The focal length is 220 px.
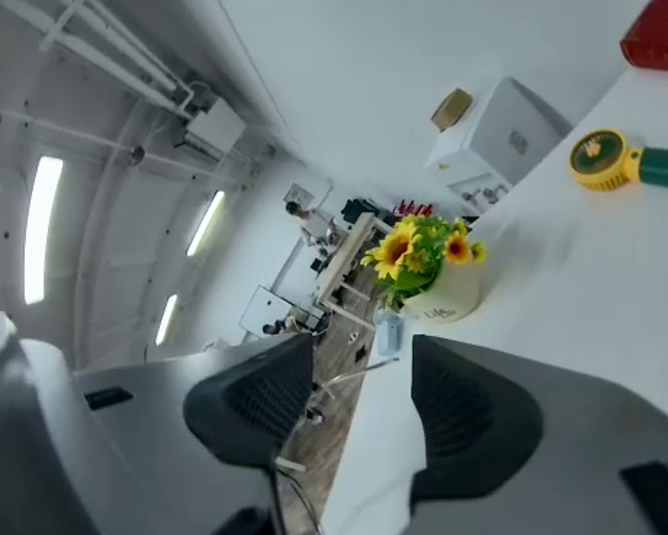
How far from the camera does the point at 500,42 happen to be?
0.905ft

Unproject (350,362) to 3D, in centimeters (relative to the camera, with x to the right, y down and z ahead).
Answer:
(19.6, 123.4, 278.7)

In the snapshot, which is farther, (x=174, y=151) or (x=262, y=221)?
(x=262, y=221)

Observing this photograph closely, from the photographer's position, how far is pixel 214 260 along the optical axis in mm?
5254

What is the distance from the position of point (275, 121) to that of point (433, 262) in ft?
10.41

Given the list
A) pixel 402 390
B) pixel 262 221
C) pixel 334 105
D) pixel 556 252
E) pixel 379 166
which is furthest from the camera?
pixel 262 221

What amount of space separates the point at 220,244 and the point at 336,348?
3710 mm

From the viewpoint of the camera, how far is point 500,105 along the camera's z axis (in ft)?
1.23

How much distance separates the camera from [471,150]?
0.41 meters

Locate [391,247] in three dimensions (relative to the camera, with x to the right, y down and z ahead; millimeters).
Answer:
(85, -28, 316)

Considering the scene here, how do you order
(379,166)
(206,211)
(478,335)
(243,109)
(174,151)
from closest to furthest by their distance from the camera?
1. (478,335)
2. (379,166)
3. (174,151)
4. (243,109)
5. (206,211)

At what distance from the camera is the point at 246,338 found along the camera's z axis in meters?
5.58

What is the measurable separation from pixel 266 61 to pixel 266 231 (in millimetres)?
4178

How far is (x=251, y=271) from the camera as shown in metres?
5.26

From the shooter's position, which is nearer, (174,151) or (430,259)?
(430,259)

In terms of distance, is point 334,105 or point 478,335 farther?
point 334,105

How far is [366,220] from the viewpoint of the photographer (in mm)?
2093

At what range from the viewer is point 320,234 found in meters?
3.26

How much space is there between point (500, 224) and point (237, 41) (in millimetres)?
1885

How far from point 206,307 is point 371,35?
6.32 metres

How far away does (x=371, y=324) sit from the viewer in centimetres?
239.9

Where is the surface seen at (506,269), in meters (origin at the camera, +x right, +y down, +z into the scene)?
(0.243, 0.011, 0.259)

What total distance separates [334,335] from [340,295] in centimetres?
109.6
